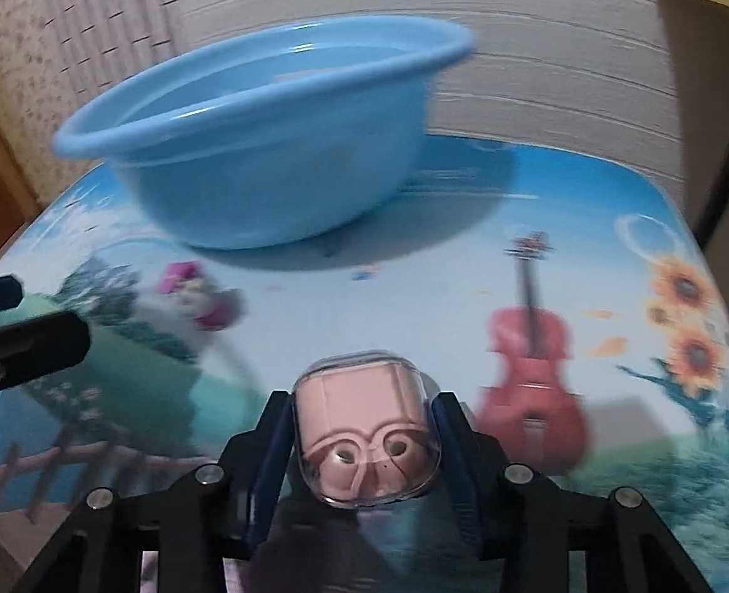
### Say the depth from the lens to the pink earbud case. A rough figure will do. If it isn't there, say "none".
around 98 millimeters

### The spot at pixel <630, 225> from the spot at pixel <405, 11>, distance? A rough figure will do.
around 531 millimeters

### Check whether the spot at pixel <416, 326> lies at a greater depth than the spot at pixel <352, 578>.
yes

